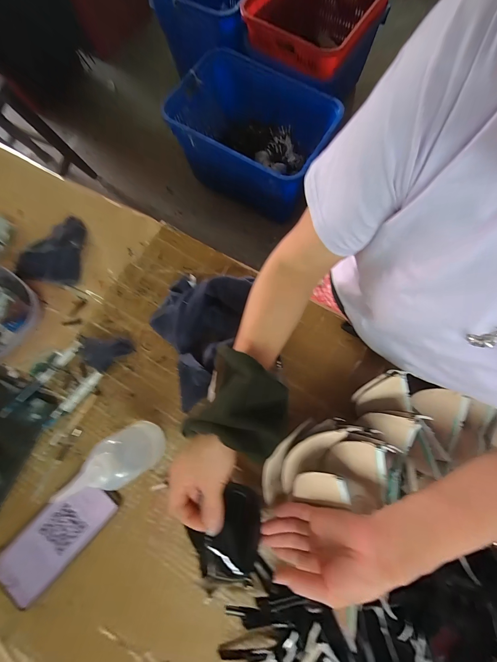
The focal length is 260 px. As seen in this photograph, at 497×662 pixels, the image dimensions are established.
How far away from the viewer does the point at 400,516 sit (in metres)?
0.27

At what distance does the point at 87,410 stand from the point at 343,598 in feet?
1.29

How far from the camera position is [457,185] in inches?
5.45

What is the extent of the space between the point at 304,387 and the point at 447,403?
0.634 feet

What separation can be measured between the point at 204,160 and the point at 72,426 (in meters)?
1.09

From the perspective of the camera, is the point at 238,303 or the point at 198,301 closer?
the point at 198,301

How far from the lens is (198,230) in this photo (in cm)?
134.6

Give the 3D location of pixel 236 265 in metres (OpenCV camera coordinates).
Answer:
(-0.018, -0.116, 0.447)

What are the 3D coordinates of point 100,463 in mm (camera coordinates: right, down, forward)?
(-158, 140, 302)

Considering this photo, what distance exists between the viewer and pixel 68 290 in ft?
1.52

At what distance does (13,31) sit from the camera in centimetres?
116.4

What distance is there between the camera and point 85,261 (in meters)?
0.47

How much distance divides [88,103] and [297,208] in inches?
50.31

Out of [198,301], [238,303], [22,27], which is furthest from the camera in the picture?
[22,27]

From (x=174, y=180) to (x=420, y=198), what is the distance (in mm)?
1529

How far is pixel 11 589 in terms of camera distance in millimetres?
385

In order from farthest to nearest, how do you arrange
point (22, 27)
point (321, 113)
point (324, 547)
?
point (22, 27) → point (321, 113) → point (324, 547)

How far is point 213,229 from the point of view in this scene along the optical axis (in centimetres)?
132.3

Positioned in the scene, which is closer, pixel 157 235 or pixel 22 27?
pixel 157 235

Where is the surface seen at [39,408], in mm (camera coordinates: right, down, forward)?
(-308, 113, 418)

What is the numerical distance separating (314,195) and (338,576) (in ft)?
1.18

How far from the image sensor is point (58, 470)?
1.342 feet

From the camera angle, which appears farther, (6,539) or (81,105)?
(81,105)
